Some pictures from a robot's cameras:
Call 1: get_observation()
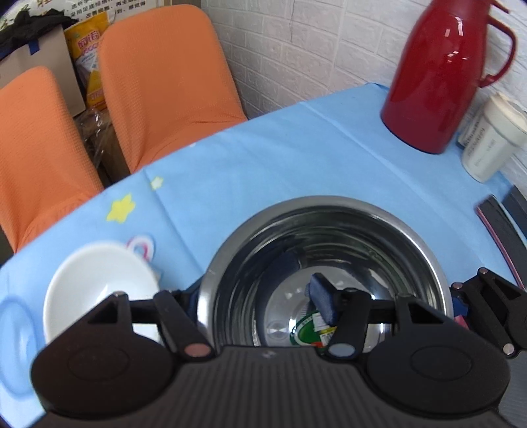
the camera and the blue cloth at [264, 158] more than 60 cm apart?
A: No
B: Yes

A

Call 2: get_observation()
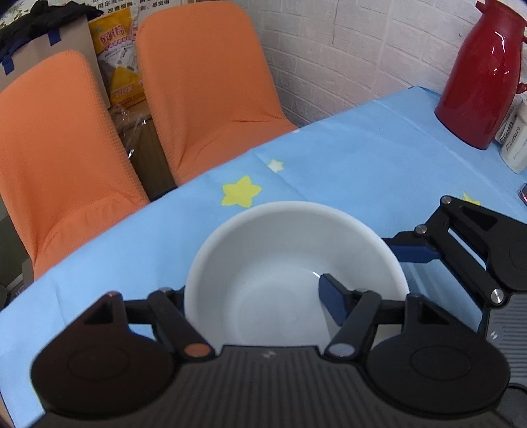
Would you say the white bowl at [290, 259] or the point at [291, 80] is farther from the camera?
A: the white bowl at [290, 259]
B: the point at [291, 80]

B

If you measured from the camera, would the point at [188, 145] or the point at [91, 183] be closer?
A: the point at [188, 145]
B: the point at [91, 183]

B

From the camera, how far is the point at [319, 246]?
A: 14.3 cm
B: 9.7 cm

A

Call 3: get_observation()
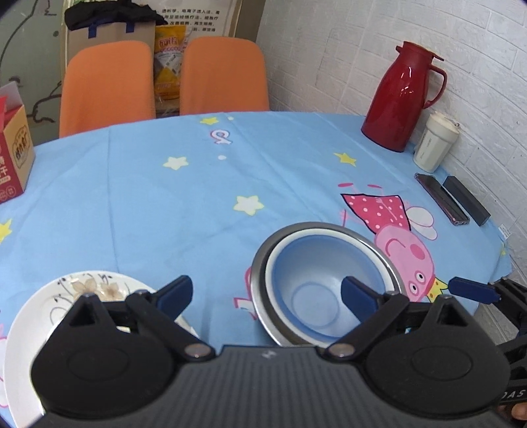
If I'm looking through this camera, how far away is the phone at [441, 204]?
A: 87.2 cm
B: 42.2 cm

B

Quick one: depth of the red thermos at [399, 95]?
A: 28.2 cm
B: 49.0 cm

B

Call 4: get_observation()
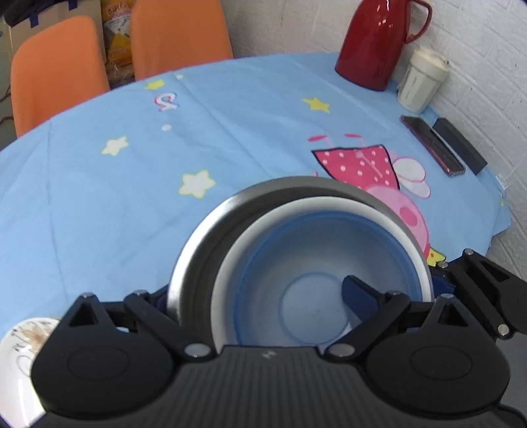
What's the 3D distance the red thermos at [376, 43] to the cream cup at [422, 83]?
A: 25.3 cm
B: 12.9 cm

B

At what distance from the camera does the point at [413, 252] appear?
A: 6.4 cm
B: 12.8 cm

B

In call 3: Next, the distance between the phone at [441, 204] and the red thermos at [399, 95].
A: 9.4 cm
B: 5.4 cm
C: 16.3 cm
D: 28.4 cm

D

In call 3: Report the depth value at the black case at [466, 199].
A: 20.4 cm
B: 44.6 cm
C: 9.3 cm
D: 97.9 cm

B

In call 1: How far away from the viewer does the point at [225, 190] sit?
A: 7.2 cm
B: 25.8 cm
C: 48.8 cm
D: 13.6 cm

B

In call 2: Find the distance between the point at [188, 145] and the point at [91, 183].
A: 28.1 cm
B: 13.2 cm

A

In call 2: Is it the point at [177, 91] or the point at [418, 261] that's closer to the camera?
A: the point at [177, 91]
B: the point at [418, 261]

B

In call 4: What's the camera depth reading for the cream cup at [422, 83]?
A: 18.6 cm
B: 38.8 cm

B

